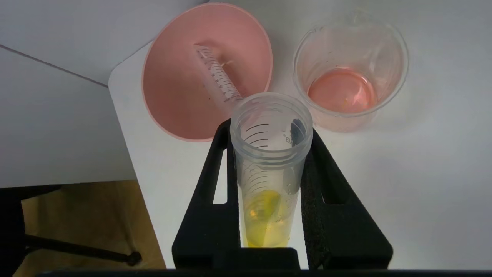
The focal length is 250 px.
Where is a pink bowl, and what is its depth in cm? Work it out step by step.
Position in the image: (217, 26)
Edge pixels: (151, 116), (257, 21)
Size in pixels = √((257 − 151)² + (116 − 21)²) = 142 px
Real size ≈ 14.9 cm
Depth = focal length × real size ÷ size in pixels = 250 × 14.9 ÷ 142 = 26.2 cm
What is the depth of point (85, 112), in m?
0.460
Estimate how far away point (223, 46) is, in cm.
31.0
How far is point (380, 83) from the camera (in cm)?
26.3
